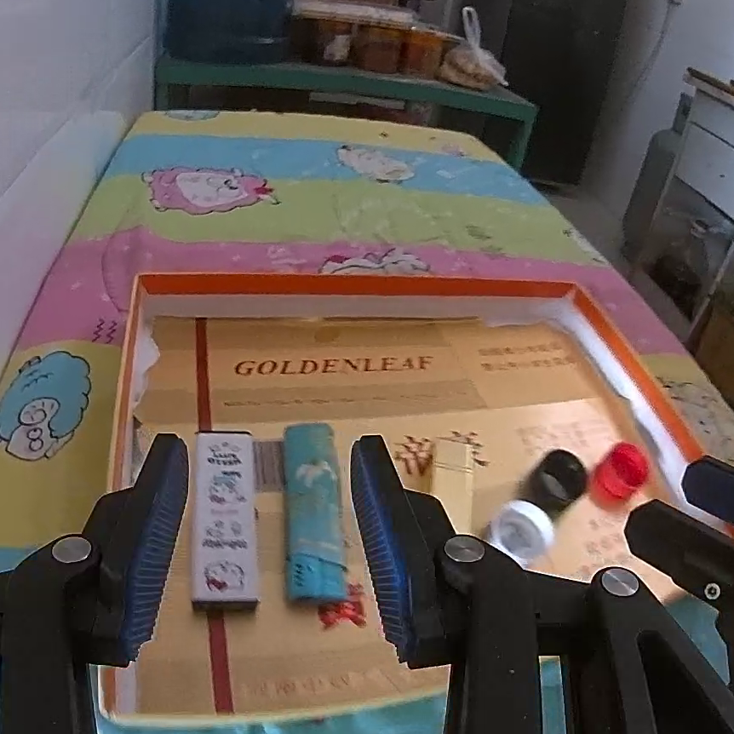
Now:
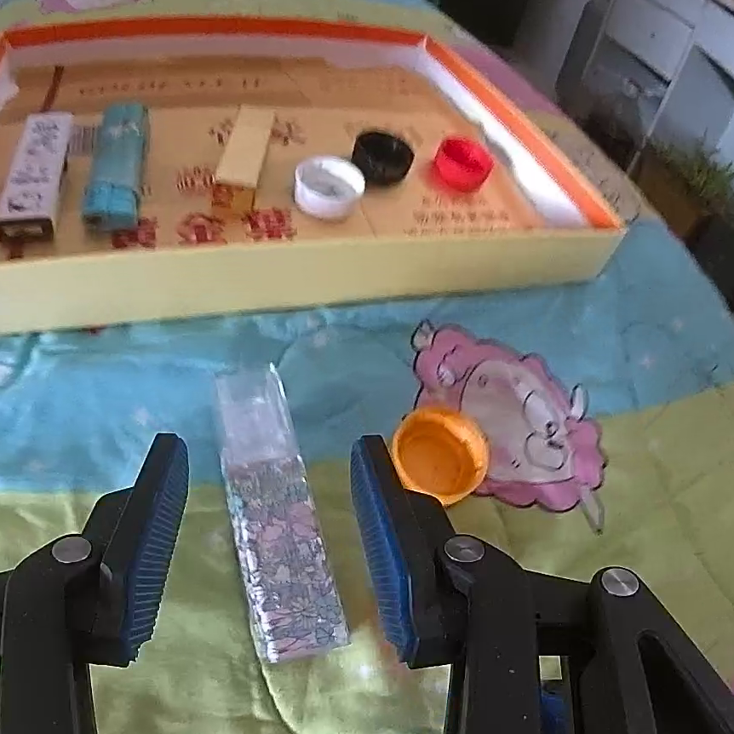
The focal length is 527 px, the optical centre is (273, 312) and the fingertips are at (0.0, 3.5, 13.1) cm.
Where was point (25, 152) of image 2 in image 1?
[209, 498]
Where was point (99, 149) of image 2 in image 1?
[288, 492]
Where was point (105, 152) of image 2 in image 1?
[299, 503]
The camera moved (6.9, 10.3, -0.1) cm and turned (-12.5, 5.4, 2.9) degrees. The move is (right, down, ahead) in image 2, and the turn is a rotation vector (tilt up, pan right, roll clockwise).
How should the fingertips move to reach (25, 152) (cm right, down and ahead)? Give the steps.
In image 1: (209, 498)
Lens distortion: too large to triangulate
Estimated depth ≈ 21.1 cm
Right of the camera ≈ -11.1 cm
Down from the camera ≈ -7.2 cm
Offset = (right, down, depth) - fingertips = (-11.1, -7.2, 21.1) - (0.0, 3.5, 13.1) = (-11.1, -10.7, 8.0) cm
Would the fingertips close on that exact spot? no
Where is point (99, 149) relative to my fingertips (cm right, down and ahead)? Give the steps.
In image 1: (288, 492)
Lens distortion: too large to triangulate
Estimated depth ≈ 22.0 cm
Right of the camera ≈ -7.8 cm
Down from the camera ≈ -7.4 cm
Offset = (right, down, depth) - fingertips = (-7.8, -7.4, 22.0) - (0.0, 3.5, 13.1) = (-7.8, -10.9, 8.9) cm
Would the fingertips close on that exact spot? no
